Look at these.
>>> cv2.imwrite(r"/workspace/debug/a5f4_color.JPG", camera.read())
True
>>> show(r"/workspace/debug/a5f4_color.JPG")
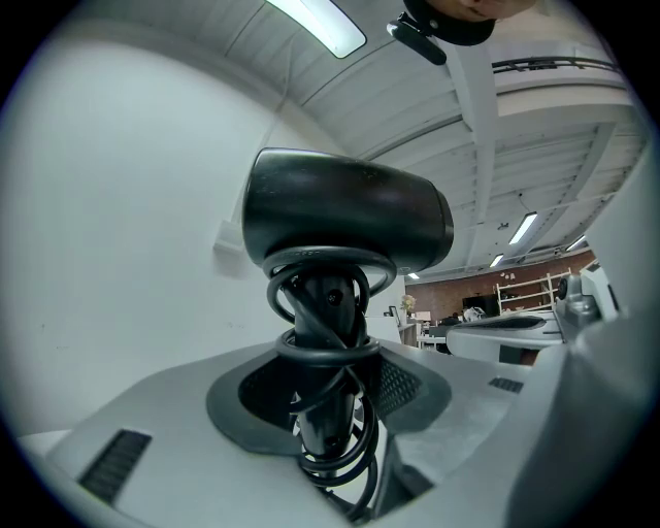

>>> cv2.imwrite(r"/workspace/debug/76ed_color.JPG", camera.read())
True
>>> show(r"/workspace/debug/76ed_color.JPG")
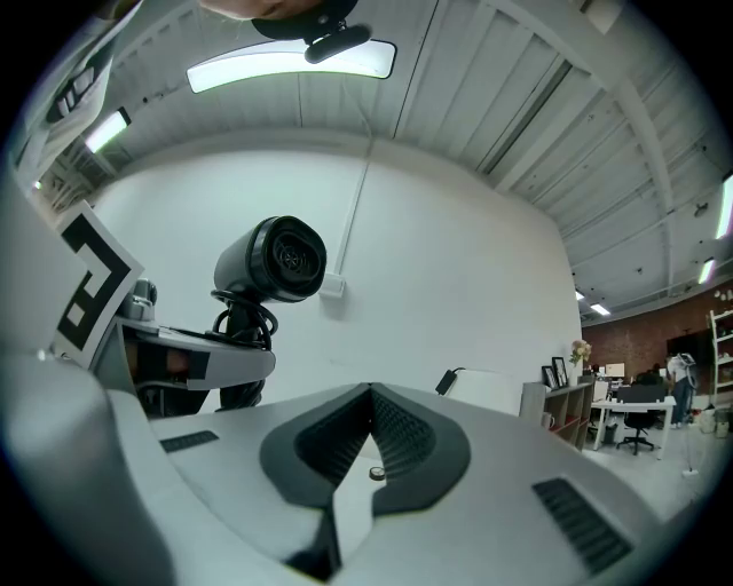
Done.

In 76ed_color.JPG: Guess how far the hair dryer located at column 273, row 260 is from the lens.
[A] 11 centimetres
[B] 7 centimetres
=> A
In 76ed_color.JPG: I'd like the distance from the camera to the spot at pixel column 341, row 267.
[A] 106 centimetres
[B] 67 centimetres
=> B
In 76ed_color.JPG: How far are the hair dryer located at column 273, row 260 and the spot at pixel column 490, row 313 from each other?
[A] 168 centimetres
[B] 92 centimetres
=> B
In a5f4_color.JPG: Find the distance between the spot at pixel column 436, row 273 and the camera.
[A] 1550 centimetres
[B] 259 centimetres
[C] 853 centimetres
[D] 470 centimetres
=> D
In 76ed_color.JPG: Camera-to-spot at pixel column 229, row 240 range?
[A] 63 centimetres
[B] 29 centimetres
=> A
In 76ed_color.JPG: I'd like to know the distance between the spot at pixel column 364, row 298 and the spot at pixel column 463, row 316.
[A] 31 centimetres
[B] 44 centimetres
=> B
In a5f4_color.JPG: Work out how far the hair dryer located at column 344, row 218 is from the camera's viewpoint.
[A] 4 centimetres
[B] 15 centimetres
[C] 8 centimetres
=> C
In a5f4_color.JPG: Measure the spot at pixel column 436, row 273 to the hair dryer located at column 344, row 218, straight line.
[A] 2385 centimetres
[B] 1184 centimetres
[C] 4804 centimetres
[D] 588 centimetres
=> D
